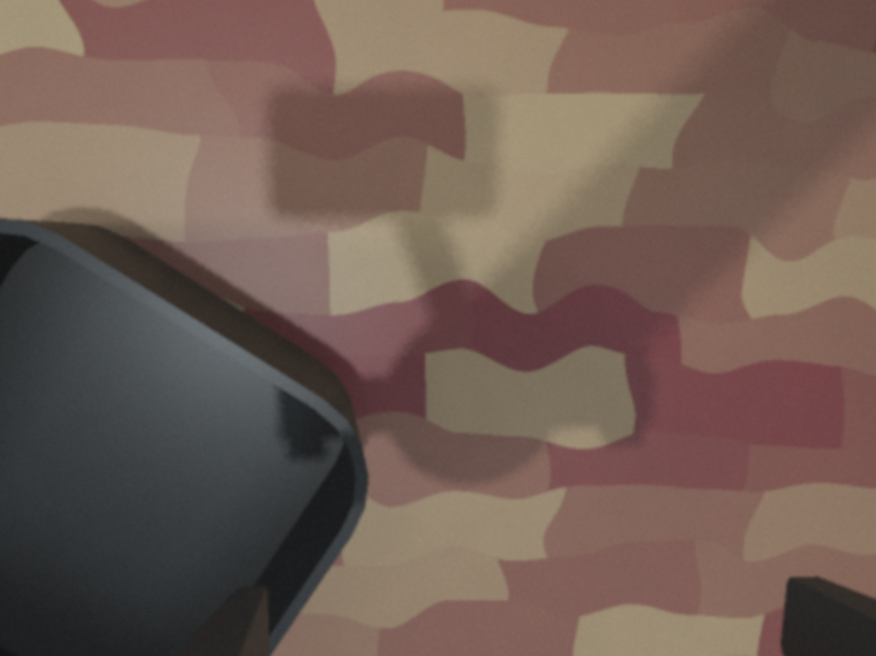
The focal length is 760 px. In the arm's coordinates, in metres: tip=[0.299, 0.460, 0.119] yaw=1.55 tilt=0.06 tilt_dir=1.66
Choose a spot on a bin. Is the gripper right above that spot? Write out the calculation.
Bin: at (49, 501)
Going straight down, the gripper lands at: (418, 426)
Error right in the image: about -0.128 m
Error up in the image: about -0.023 m
Image right, in the arm's axes = (cos(yaw), sin(yaw)) = (cos(1.55), sin(1.55)) = (0.021, 1.000)
Image up, in the arm's axes = (-sin(yaw), cos(yaw)) = (-1.000, 0.021)
Move = error right * image right + error up * image up = -0.128 * (0.021, 1.000) + (-0.023) * (-1.000, 0.021) = (0.020, -0.128) m
New position = tip + move = (0.299, 0.460) + (0.020, -0.128) = (0.319, 0.332) m
Length of the move = sqrt(0.020^2 + (-0.128)^2) = 0.130 m
Lined up (within 0.02 m)? 0.130 >= 0.02, so no
